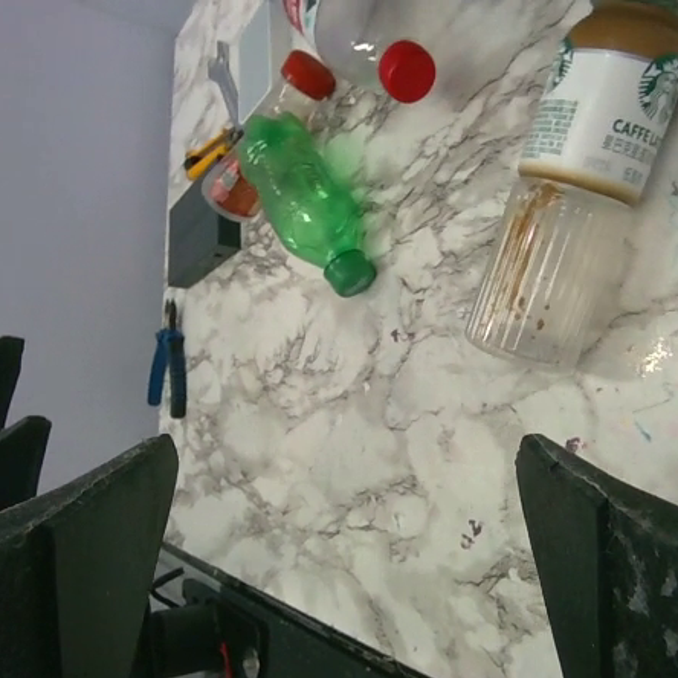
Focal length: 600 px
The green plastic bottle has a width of 57 millimeters.
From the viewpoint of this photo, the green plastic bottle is 410 millimeters away.
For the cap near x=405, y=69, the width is 34 millimeters.
